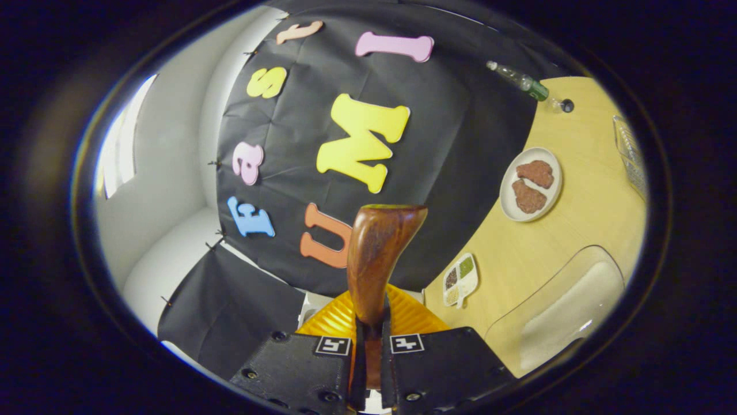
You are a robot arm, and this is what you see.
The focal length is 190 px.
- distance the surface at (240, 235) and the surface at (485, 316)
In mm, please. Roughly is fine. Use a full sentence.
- In the real scene, the surface at (240, 235) and the surface at (485, 316) are separated by 1345 mm, point to point.
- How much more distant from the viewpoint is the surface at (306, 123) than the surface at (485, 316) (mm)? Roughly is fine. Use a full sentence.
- The distance from the camera to the surface at (306, 123) exceeds that to the surface at (485, 316) by 332 mm.
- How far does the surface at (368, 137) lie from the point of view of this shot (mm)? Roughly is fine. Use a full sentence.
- From the lens, the surface at (368, 137) is about 612 mm away.
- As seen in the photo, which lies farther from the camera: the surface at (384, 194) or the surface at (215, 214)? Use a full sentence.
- From the camera's viewpoint, the farther of the surface at (384, 194) and the surface at (215, 214) is the surface at (215, 214).
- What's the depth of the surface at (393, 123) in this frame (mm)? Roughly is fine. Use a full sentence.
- The surface at (393, 123) appears at a camera distance of 564 mm.
